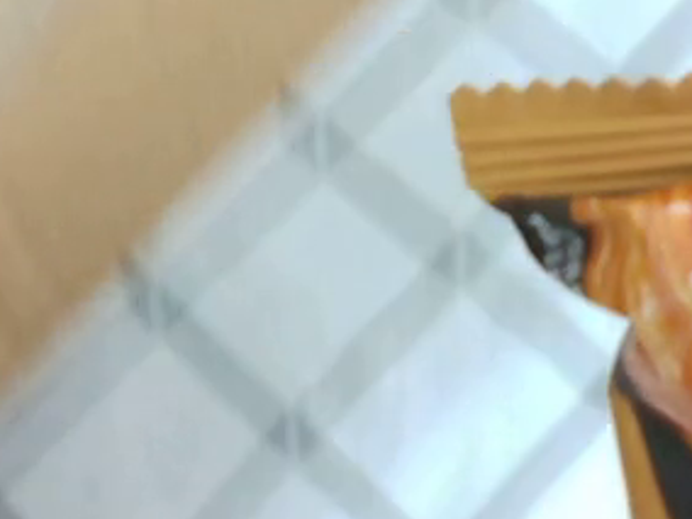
Question: Which is at less depth: the surface at (332, 444) or the surface at (683, 140)?
Answer: Going with the surface at (683, 140).

Question: The surface at (300, 495) — depth?
Answer: Roughly 11.8 inches.

Question: Measure how far the surface at (617, 54) and the surface at (261, 335) are from each other.
Answer: Somewhere around 4.1 inches.

Question: Camera-to-surface at (415, 274) range?
Answer: I'd estimate 12.5 inches.

Question: Taking depth into account, what's the distance between the surface at (415, 274) and the surface at (300, 495)?
Answer: About 2.1 inches.

Question: Looking at this photo, what's the depth of the surface at (261, 335)?
Answer: Maybe 12.4 inches.

